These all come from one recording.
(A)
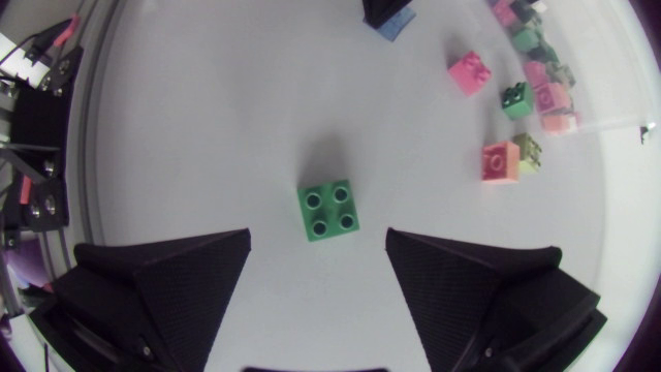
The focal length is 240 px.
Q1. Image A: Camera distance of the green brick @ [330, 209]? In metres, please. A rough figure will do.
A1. ~0.13m

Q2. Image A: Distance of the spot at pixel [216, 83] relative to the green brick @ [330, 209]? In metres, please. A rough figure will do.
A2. ~0.12m

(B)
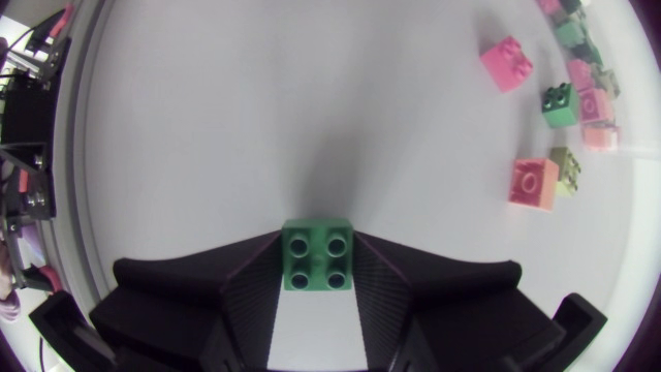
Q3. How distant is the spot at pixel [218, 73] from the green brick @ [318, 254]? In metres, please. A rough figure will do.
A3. ~0.12m

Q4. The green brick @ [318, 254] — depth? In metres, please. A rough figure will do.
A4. ~0.10m

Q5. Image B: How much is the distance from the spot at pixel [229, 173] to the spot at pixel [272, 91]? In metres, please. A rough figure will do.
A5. ~0.05m

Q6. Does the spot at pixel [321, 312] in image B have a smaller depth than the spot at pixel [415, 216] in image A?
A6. Yes

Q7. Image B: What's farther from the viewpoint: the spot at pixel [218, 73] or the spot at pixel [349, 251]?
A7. The spot at pixel [218, 73]

